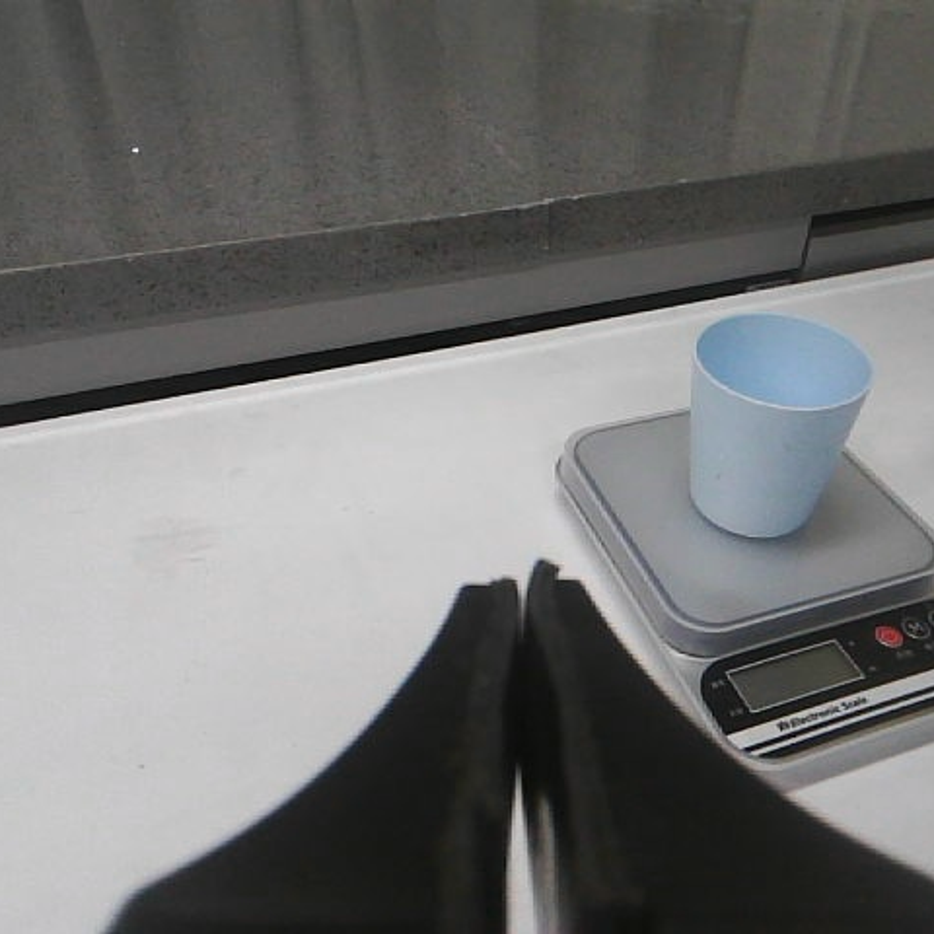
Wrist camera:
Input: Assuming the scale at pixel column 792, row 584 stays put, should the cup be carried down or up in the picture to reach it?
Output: down
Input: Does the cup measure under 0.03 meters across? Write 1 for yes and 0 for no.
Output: 0
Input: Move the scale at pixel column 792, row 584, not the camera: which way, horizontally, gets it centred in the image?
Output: left
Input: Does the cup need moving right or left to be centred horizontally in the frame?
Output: left
